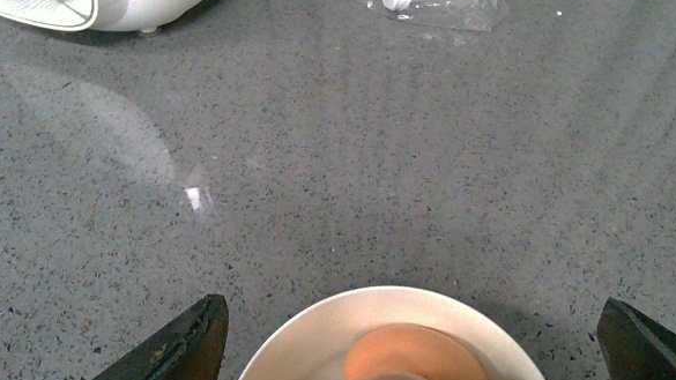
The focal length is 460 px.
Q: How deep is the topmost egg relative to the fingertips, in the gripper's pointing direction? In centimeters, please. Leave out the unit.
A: 4.7
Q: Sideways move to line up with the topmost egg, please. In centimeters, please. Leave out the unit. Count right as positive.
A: 0.8
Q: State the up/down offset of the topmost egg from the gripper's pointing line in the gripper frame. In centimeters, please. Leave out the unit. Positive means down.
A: 6.1
